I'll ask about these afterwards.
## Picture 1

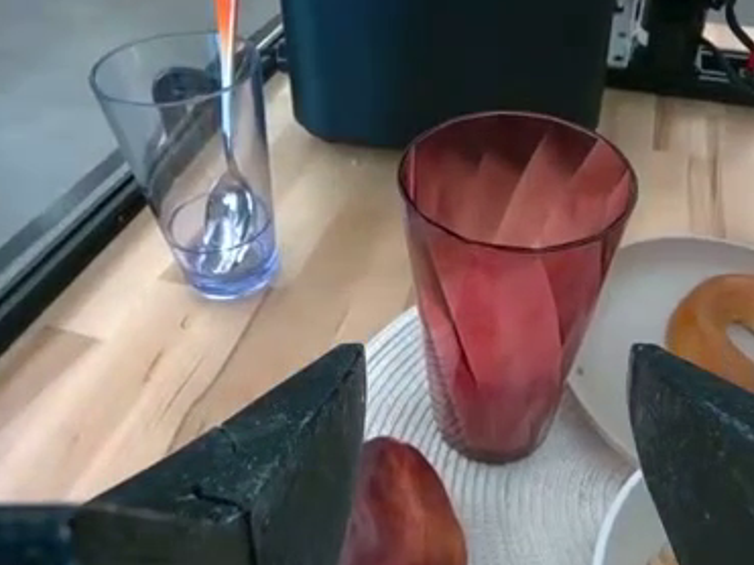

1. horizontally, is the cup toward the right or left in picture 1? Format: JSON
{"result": "right"}
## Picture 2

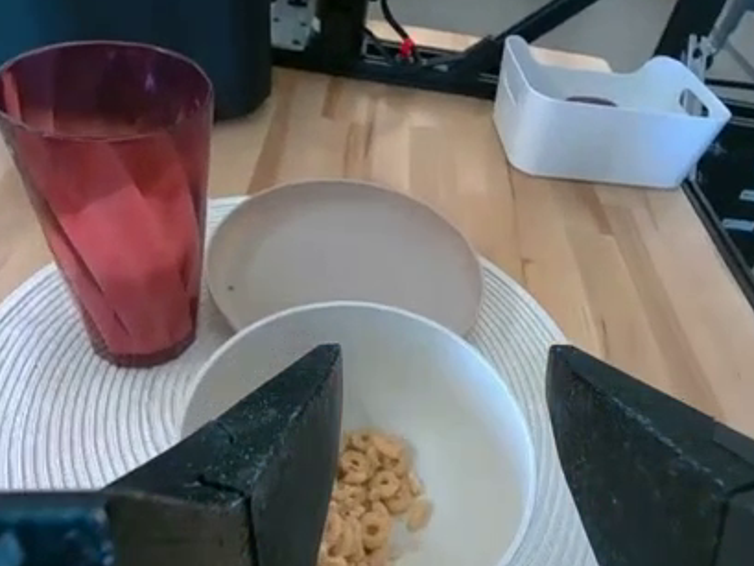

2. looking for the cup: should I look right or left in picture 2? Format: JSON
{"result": "left"}
